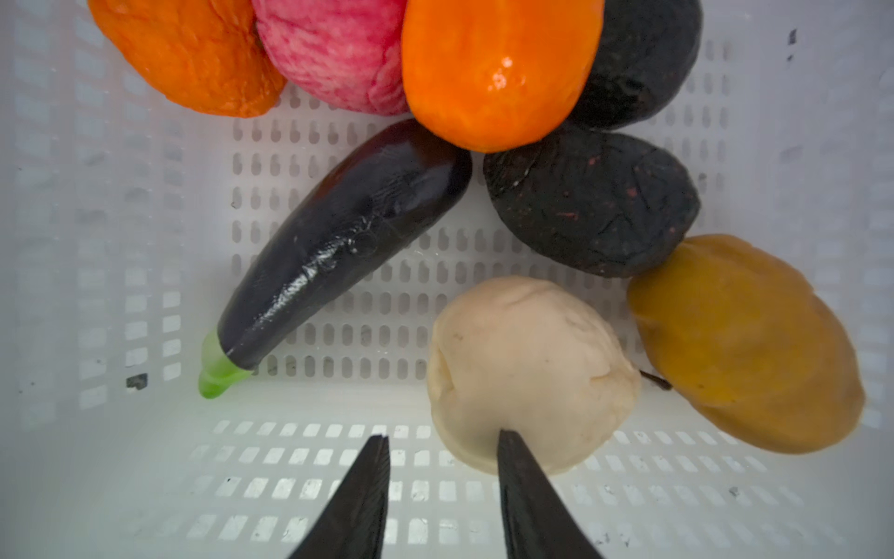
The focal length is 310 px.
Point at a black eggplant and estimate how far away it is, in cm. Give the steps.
Position in the image: (348, 242)
Edge pixels: (288, 216), (348, 289)
Apparent size = √((348 - 288)² + (289 - 216)²) = 94 px
Physical size ≈ 3.7 cm
Depth = focal length × physical size / apparent size = 310 × 3.7 / 94 = 12.2 cm
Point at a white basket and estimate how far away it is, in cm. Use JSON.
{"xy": [97, 242], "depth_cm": 11.3}
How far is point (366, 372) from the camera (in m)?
0.167
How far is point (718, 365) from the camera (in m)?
0.110
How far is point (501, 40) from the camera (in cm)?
8.2
